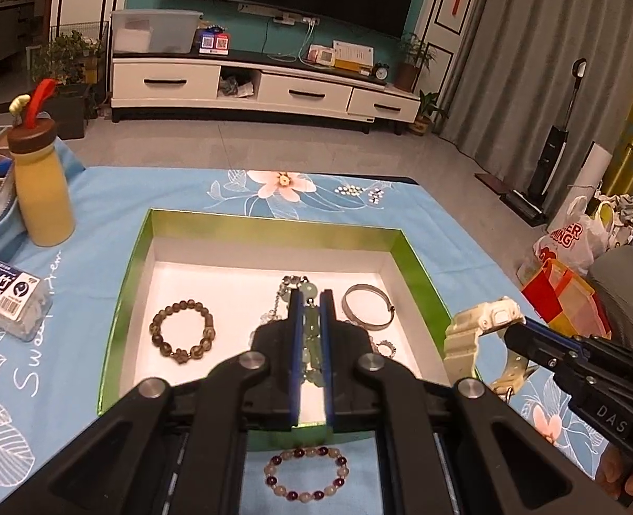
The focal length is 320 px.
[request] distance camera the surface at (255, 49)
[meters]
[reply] 1.719
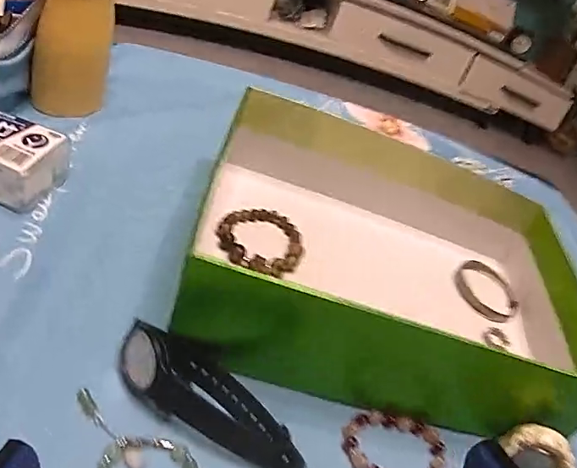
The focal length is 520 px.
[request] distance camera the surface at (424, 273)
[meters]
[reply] 0.404
